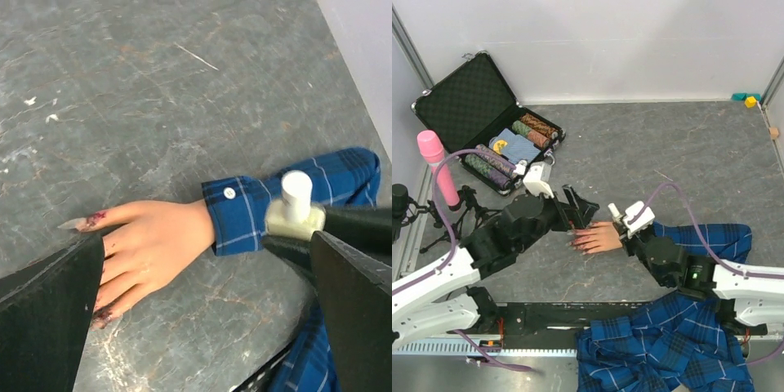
* **fingertip plane to the smeared red nails at (x=96, y=219):** 0.11 m
* **the smeared red nails at (x=96, y=219) left or right of hand:** left
